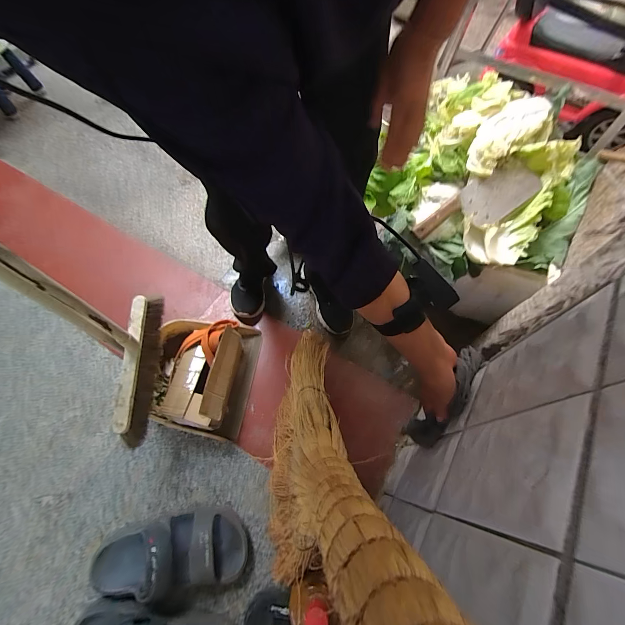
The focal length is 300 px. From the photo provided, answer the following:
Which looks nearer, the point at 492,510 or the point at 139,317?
the point at 492,510

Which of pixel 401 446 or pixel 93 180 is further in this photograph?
pixel 93 180

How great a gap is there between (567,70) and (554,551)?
1.364 metres

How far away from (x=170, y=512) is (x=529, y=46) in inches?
64.82

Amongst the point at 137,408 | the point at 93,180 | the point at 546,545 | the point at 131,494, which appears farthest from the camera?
the point at 93,180

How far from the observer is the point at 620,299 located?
213 mm

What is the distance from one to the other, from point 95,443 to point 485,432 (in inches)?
29.33

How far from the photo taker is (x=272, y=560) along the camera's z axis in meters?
0.546

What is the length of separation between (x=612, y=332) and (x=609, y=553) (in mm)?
140

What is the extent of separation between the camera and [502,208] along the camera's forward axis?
59.7 cm

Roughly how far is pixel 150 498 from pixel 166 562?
14.1 centimetres

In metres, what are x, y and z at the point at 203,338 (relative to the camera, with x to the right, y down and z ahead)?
(-0.238, 0.057, 0.654)

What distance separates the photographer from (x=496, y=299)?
691mm

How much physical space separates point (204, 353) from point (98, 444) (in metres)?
0.298

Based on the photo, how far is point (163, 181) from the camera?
1.079m

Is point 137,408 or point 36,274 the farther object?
point 137,408

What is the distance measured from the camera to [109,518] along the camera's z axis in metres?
0.581

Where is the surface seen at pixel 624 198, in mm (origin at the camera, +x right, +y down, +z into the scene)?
(570, -208, 545)

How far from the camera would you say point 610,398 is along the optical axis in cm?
17.7

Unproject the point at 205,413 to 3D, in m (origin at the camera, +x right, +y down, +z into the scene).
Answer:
(-0.198, 0.188, 0.553)

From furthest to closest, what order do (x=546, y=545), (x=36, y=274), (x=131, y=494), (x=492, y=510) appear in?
(x=131, y=494), (x=36, y=274), (x=492, y=510), (x=546, y=545)

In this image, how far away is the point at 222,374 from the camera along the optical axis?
0.614 metres

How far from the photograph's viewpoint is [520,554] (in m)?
0.180
